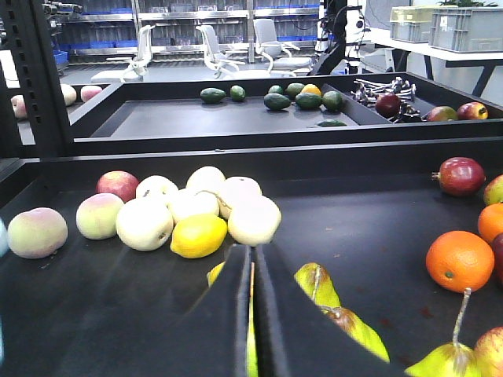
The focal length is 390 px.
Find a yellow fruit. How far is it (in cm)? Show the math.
Pixel: (198, 236)
Edges: (172, 236), (225, 236)
Size in pixels = 225 - 172 = 53 px
Physical size ≈ 8.0 cm
Distance from the camera = focal length * physical size / size in pixels = 390 * 8.0 / 53 = 58.9 cm
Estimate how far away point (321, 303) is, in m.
0.41
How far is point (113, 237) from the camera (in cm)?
66.5
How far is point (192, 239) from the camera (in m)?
0.57
